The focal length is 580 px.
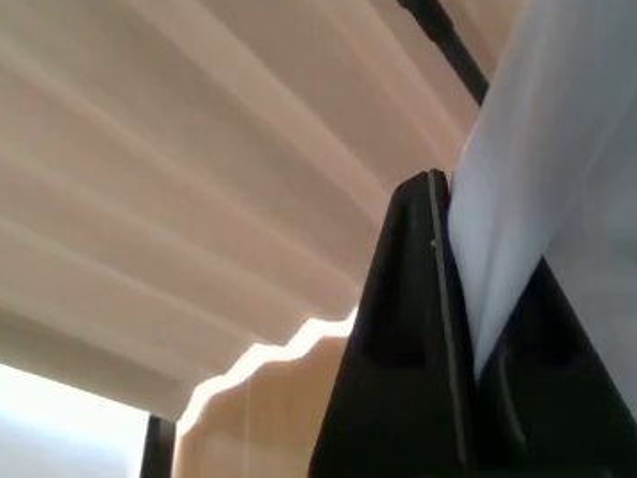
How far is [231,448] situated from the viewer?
1.583m

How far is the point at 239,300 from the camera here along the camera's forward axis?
1.373m

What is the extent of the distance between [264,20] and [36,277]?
76.2cm

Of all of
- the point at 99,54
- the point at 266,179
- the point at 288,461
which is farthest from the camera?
the point at 288,461

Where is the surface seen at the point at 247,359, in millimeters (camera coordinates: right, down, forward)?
(-185, 318, 1614)

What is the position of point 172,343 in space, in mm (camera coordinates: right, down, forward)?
(-357, 256, 1525)

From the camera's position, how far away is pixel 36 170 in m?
1.016

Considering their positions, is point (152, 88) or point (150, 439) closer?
point (152, 88)

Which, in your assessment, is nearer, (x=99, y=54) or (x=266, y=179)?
(x=99, y=54)

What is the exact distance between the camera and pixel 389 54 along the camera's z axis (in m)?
0.864

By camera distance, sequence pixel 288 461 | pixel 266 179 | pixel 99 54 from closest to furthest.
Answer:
1. pixel 99 54
2. pixel 266 179
3. pixel 288 461

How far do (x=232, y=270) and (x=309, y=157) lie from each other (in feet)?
1.165

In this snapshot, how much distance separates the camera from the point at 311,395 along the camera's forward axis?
1470mm

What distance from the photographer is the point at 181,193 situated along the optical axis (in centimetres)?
107.4

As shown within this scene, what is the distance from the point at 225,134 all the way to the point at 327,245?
0.350 metres

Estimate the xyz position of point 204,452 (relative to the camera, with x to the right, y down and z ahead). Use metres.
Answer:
(-0.300, 0.569, 1.642)

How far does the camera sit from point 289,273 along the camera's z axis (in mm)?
1299

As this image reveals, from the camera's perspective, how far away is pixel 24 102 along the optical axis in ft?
2.991

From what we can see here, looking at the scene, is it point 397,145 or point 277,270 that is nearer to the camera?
point 397,145

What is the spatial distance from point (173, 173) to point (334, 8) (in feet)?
1.330

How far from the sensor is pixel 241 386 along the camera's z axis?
65.07 inches

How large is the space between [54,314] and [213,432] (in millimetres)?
534

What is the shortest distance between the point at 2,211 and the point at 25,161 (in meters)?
0.145
